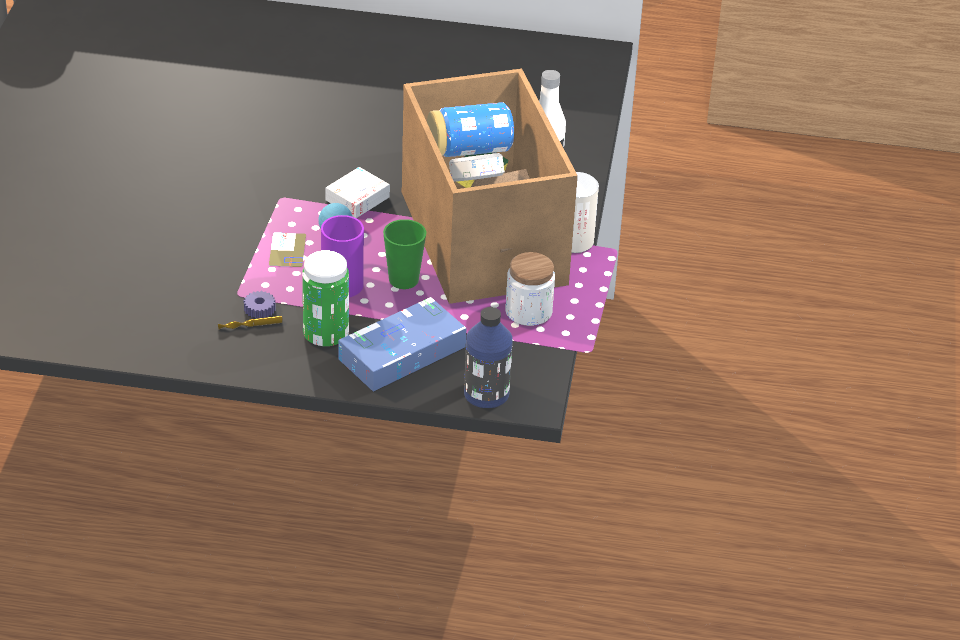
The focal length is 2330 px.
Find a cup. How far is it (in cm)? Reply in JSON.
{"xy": [404, 252], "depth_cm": 365.5}
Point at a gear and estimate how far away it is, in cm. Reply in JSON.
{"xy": [259, 304], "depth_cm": 364.8}
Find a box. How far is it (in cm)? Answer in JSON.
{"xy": [358, 191], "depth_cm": 386.1}
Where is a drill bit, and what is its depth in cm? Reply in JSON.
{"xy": [252, 322], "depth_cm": 362.9}
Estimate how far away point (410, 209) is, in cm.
386.3
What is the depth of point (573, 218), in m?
3.650
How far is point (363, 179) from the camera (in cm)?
388.6
